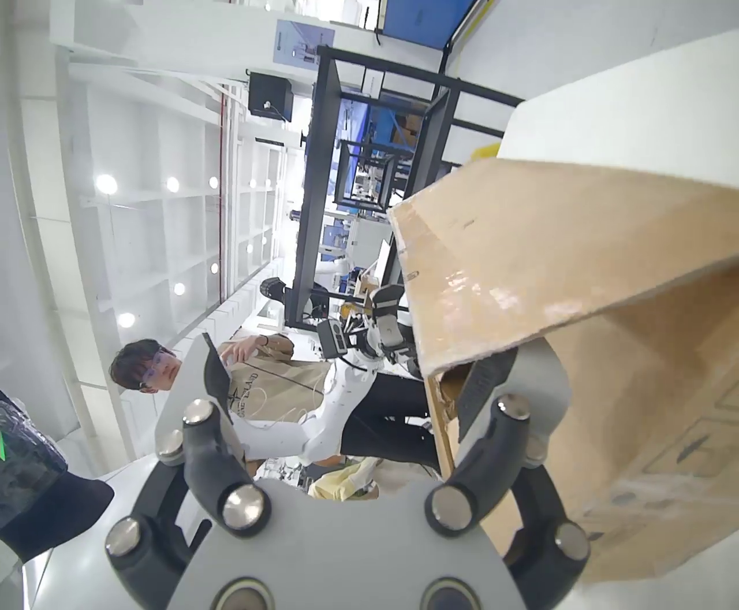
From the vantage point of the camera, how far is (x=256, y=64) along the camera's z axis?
10.391 ft

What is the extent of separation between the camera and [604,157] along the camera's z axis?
322mm

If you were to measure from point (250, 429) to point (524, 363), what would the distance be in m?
0.73

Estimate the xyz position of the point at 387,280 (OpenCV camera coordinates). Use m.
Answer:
(0.116, -0.094, 1.219)

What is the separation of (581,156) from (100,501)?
2.785ft

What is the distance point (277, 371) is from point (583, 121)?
1.10 metres

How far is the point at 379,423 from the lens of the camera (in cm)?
102.0

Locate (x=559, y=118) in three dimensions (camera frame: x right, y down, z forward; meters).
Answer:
(0.318, -0.296, 0.414)

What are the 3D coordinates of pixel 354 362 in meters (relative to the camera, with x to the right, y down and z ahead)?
(-0.015, 0.133, 0.619)

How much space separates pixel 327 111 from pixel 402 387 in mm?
987

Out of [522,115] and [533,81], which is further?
[533,81]

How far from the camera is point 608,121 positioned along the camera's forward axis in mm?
320

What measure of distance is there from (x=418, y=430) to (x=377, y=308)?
75.7 centimetres

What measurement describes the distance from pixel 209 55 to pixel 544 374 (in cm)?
466.4

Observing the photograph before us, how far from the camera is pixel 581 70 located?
119.3 cm

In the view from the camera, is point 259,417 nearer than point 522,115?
No

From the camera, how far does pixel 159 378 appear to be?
1046mm

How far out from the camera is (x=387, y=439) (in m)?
0.99

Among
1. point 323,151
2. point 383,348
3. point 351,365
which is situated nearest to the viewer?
point 383,348

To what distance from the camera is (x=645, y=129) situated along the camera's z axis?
0.878ft

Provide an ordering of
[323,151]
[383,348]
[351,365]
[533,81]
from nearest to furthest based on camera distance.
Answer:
[383,348]
[351,365]
[323,151]
[533,81]

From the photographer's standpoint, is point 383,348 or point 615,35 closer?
point 383,348

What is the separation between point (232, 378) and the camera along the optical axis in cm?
104.7
